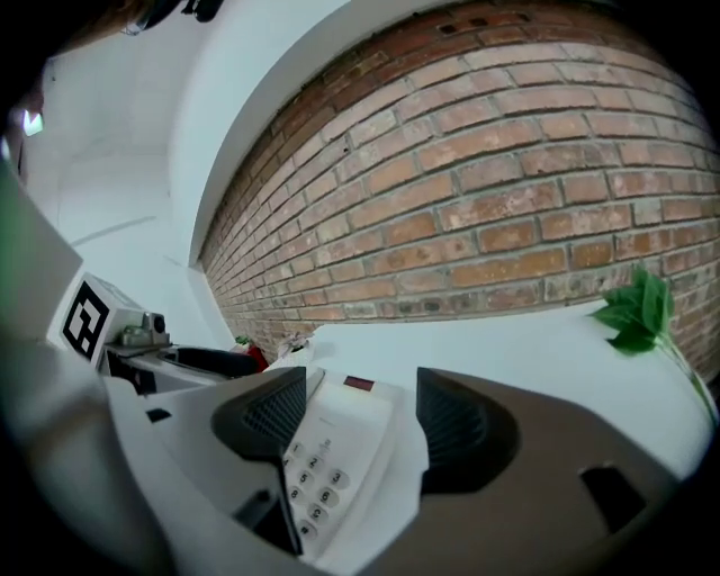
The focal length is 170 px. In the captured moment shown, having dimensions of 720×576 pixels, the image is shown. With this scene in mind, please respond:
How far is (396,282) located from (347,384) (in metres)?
0.251

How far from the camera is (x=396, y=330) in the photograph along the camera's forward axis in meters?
0.387

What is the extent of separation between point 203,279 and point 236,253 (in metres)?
1.205

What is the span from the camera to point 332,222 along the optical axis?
0.408 meters

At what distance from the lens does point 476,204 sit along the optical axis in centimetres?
24.3

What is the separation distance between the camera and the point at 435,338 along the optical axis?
31.0 centimetres

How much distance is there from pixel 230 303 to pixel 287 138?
1.245 metres

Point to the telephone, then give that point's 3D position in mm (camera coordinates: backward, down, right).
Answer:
(339, 438), at (-124, 140, -19)

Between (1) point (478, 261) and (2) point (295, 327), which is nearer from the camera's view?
(1) point (478, 261)

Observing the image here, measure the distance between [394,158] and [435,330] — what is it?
35.7 centimetres

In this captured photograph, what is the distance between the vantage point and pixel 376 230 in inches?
14.02

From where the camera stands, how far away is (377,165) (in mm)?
304

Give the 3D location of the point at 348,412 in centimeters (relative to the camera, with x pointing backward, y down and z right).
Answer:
(-14.4, 12.5, -1.1)

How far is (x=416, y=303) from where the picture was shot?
1.202ft

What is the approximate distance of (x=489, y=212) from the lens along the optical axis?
0.771 ft

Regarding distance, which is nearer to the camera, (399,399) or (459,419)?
(459,419)

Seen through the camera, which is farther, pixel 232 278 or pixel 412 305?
pixel 232 278

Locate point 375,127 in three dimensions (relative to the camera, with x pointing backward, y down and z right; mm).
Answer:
(-273, -324, 32)
